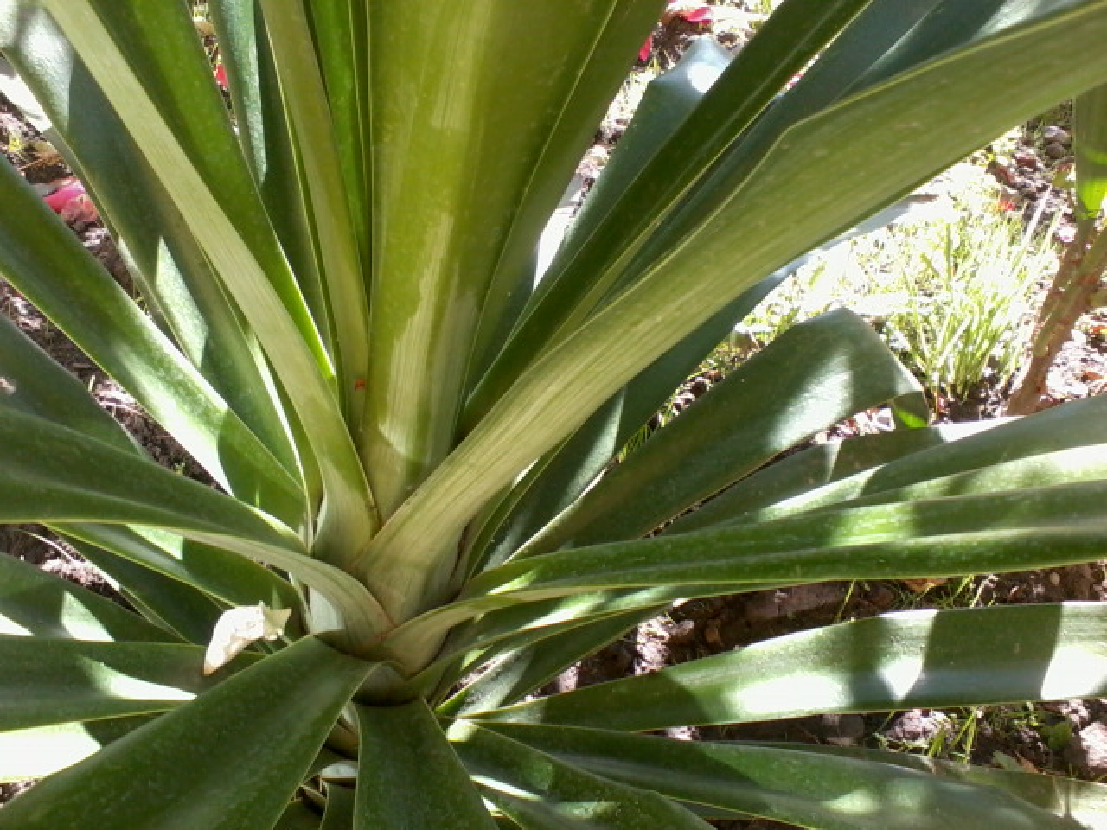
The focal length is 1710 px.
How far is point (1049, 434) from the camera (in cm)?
91.6
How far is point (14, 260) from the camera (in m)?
0.90
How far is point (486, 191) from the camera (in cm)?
71.4
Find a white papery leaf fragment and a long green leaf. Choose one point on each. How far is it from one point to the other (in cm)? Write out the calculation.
White papery leaf fragment: pixel (243, 632), depth ≈ 85.7 cm
Long green leaf: pixel (741, 427), depth ≈ 103.2 cm
Gap across the image ≈ 28.7 cm
Depth gap = 103.2 - 85.7 = 17.5 cm
Straight-line distance = √(gap across the image² + depth gap²) = √(28.7² + 17.5²) = 33.6 cm
